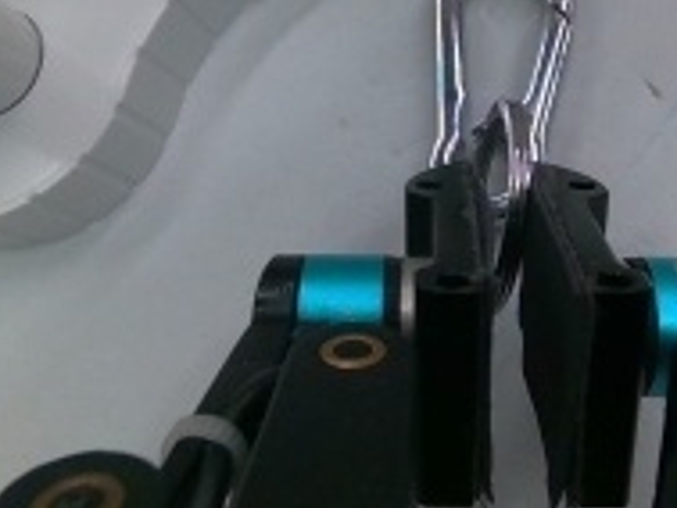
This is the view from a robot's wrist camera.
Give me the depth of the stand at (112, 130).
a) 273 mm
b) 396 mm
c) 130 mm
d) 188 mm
c) 130 mm
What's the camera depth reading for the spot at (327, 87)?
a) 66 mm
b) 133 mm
b) 133 mm
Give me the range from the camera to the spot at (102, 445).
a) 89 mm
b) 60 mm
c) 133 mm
c) 133 mm
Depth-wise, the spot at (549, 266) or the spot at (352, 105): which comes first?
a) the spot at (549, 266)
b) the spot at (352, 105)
a) the spot at (549, 266)
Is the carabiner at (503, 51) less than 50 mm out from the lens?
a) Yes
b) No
b) No
